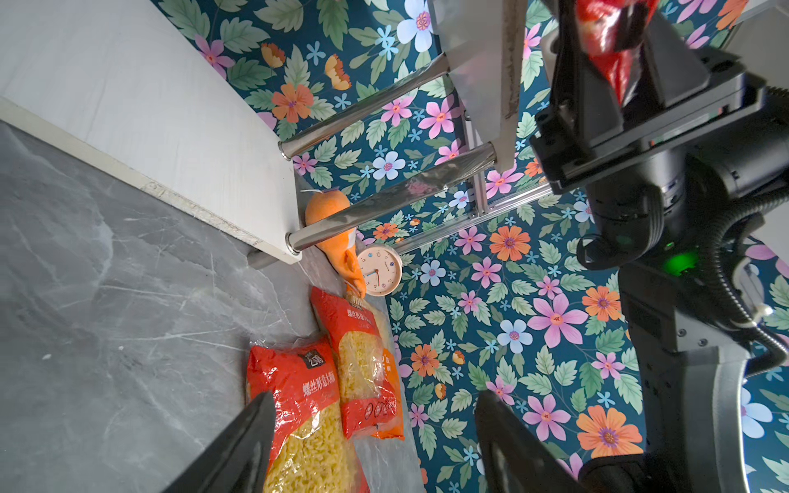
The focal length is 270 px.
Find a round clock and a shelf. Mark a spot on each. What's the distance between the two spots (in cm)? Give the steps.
Round clock: pixel (379, 269), depth ≈ 69.5 cm
Shelf: pixel (149, 107), depth ≈ 23.2 cm
Difference in the image plane ≈ 25.2 cm
Depth difference = 69.5 - 23.2 = 46.3 cm
Distance = sqrt(difference in the image plane^2 + depth difference^2) = sqrt(25.2^2 + 46.3^2) = 52.7 cm
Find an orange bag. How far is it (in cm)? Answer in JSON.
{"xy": [386, 387], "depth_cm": 49.2}
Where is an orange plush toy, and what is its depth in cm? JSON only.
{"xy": [339, 252], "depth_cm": 56.7}
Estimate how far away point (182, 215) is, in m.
0.30
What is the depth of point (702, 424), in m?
0.24
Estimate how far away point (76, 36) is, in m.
0.20
